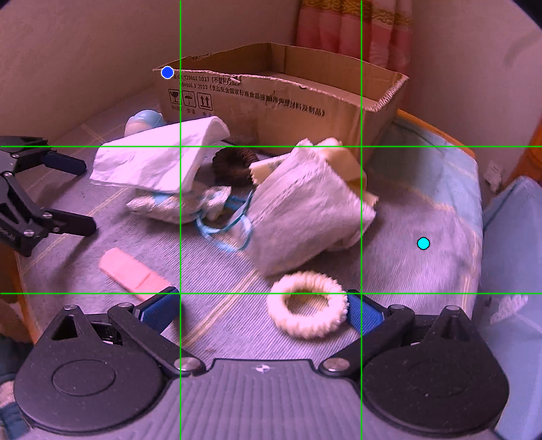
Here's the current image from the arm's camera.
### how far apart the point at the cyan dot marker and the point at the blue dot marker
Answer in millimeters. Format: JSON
{"answer_mm": 306}

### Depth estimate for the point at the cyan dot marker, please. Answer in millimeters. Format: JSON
{"answer_mm": 180}

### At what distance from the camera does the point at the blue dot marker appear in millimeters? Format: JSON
{"answer_mm": 231}

